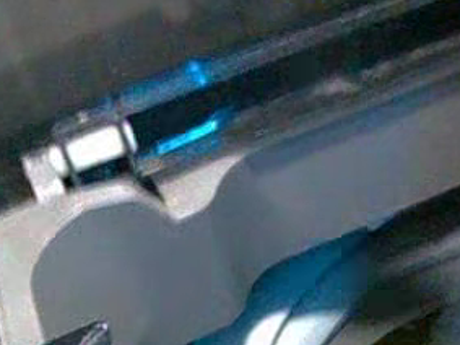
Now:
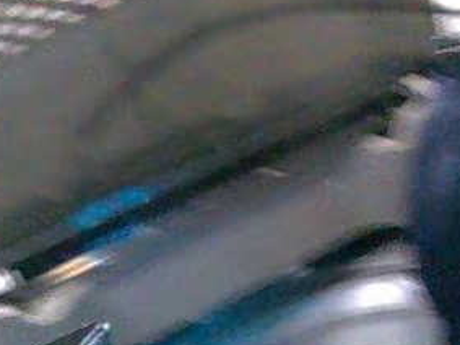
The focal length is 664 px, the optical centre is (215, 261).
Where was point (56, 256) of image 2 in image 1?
[185, 114]
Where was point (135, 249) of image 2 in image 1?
[302, 113]
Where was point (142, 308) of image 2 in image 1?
[298, 203]
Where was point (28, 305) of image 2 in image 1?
[145, 189]
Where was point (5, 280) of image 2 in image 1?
[109, 147]
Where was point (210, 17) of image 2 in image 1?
out of view
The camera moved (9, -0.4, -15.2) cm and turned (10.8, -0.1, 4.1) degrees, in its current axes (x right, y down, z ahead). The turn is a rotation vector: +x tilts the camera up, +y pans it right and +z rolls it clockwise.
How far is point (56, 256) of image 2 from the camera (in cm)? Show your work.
Match in image 1: (185, 114)
Lens distortion: small
With the camera's turn undone = (185, 114) rotated by (-10.8, 0.1, -4.1) degrees = (181, 244)
Parallax in x = 181 - 56 = 125 px
Pixels from centre = 181 - 215 = -34 px
Depth = (focal length * move right - pixels from centre * move ahead) / parallax = (664 * 9 - (-34) * (-15.2)) / 125 = (5976 - 516.8) / 125 = 5459.2 / 125 = 43.7 cm
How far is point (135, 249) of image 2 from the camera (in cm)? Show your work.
Match in image 1: (302, 113)
Lens distortion: small
With the camera's turn undone = (302, 113) rotated by (-10.8, 0.1, -4.1) degrees = (295, 235)
Parallax in x = 295 - 135 = 160 px
Pixels from centre = 295 - 215 = 80 px
Depth = (focal length * move right - pixels from centre * move ahead) / parallax = (664 * 9 - 80 * (-15.2)) / 160 = (5976 - (-1216)) / 160 = 7192 / 160 = 45.0 cm
